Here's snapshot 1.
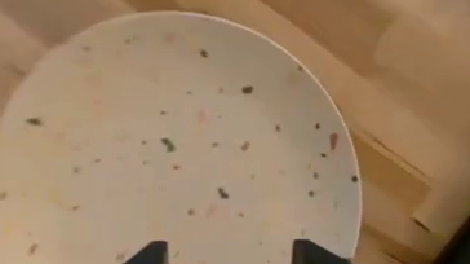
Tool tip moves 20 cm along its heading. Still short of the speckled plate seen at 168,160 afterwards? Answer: no
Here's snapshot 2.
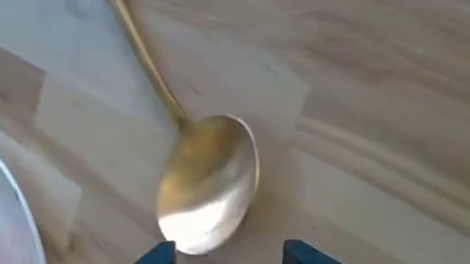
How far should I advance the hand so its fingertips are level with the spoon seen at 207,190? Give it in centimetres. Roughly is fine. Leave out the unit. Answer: 5
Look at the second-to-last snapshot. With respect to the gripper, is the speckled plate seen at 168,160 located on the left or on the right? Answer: left
